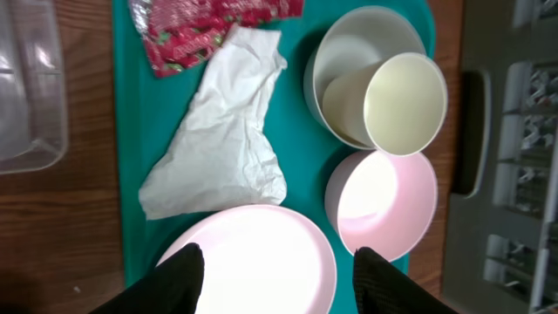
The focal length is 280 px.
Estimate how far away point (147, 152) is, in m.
0.238
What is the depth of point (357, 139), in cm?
23.7
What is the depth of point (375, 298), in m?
0.077
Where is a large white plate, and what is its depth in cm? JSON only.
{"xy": [270, 275], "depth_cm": 29.4}
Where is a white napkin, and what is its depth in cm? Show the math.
Position in the image: (215, 174)
Edges: (212, 211), (213, 56)
Apparent size = √((213 - 212)² + (211 - 56)²) = 155 px
Physical size ≈ 13.4 cm
Distance from the camera = focal length × physical size / apparent size = 280 × 13.4 / 155 = 24.2 cm
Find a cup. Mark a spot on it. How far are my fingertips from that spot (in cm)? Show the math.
Where the fingertips would meet: pixel (277, 258), depth ≈ 9.5 cm
Cup: pixel (386, 99), depth ≈ 20.9 cm
Forward = object depth - fingertip depth = 20.9 - 9.5 = 11.4 cm
Right of the fingertips ≈ 8.0 cm
Down from the fingertips ≈ -7.7 cm
Total distance = √(forward² + right² + down²) = √(11.4² + 8.0² + (-7.7)²) = 15.9 cm
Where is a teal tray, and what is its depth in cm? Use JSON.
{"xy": [152, 98], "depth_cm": 23.3}
